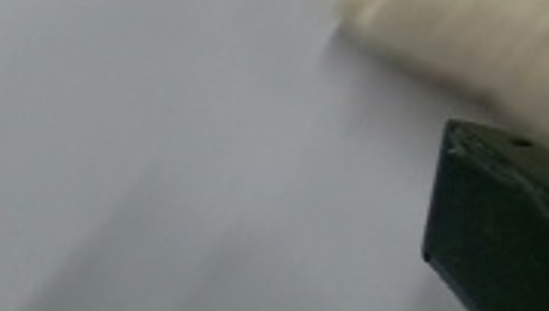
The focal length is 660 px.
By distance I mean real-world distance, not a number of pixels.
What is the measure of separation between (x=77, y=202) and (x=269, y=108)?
0.157 feet

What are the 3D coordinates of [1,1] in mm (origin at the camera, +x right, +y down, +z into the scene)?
(-70, -40, 162)

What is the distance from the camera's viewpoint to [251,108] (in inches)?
5.95

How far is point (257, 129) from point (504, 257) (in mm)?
70

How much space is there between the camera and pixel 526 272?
86mm

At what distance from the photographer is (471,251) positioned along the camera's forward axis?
0.096 metres

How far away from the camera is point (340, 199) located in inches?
5.57

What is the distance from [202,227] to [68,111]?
0.139 feet

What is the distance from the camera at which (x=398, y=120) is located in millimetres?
152

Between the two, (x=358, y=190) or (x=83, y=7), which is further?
(x=83, y=7)

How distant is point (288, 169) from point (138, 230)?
34 mm

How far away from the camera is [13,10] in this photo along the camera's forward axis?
16.1 centimetres

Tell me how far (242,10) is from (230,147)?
0.129ft

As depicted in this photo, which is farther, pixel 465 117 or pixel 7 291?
pixel 465 117

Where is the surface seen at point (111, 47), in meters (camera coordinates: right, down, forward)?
(-0.040, -0.026, 0.157)

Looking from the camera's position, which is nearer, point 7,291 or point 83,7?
point 7,291

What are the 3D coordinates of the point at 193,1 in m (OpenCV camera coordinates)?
(-0.021, -0.038, 0.166)

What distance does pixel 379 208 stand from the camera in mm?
141

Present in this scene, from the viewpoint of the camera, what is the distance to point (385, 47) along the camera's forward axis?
0.527 ft

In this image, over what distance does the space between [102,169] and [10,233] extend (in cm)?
2.4

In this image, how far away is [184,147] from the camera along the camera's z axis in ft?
0.474
